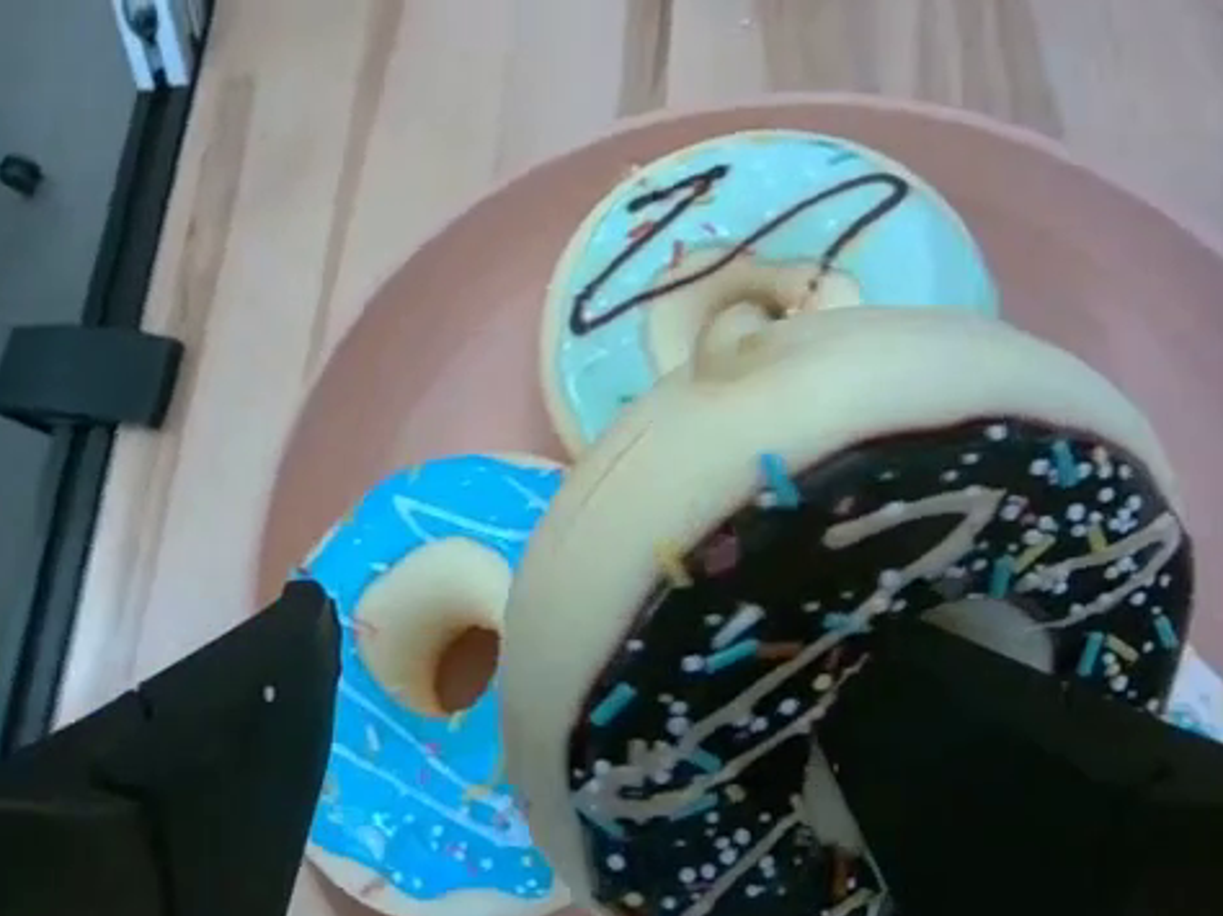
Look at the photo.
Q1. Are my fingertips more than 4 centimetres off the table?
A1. yes

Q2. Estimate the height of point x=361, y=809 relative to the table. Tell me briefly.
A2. It's 4.0 centimetres up.

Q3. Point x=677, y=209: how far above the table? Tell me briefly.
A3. Its height is 3.6 centimetres.

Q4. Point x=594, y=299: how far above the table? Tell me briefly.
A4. Its height is 3.4 centimetres.

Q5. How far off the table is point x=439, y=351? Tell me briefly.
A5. Its height is 1.8 centimetres.

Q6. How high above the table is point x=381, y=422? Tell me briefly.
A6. Its height is 1.9 centimetres.

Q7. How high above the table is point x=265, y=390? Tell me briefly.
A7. Its height is 0.0 centimetres.

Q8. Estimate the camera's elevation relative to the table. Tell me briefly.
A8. It's 16.2 centimetres up.

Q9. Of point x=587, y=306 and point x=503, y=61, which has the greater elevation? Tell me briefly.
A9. It's point x=587, y=306.

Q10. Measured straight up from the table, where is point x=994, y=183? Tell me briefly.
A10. It's 1.5 centimetres up.

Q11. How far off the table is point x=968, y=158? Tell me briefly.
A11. Its height is 1.8 centimetres.

